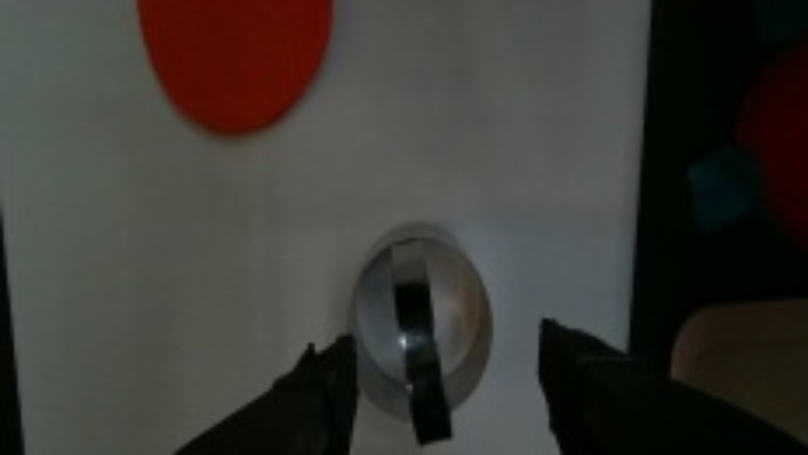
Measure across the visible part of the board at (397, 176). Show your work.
Physical size ≈ 27.3 cm
Opposite edges: (1, 176), (638, 176)
Apparent size = 638 - 1 = 637 px
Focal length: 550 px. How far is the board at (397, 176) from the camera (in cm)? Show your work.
Depth = focal length · physical size / apparent size = 550 · 27.3 / 637 = 23.6 cm
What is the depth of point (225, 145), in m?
0.231
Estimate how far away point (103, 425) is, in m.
0.248
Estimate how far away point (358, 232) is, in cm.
23.7
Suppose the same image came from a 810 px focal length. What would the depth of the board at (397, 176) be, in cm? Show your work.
Depth = focal length · physical size / apparent size = 810 · 27.3 / 637 = 34.7 cm
